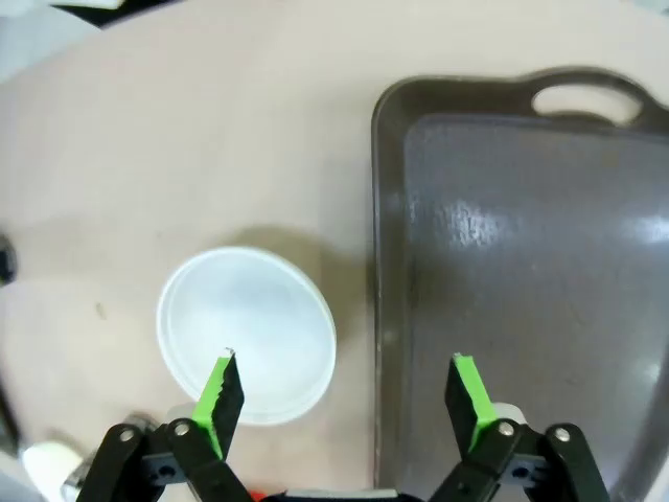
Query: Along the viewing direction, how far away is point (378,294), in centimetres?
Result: 21.9 centimetres.
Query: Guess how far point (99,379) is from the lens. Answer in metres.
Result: 0.302 metres.
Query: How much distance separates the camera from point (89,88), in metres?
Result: 0.242 metres.
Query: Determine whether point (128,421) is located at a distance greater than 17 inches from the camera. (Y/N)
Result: N.
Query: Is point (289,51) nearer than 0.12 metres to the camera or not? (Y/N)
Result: N.
